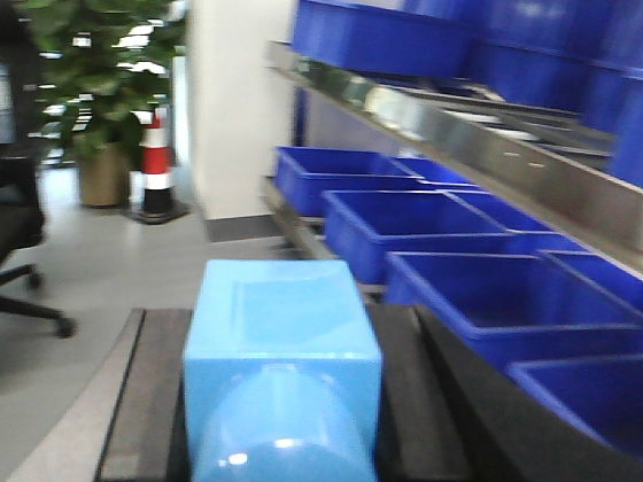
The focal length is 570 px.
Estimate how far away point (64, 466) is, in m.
0.08
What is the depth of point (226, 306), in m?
0.10
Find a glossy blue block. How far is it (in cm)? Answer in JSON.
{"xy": [284, 362], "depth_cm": 8.8}
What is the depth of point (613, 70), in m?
1.35
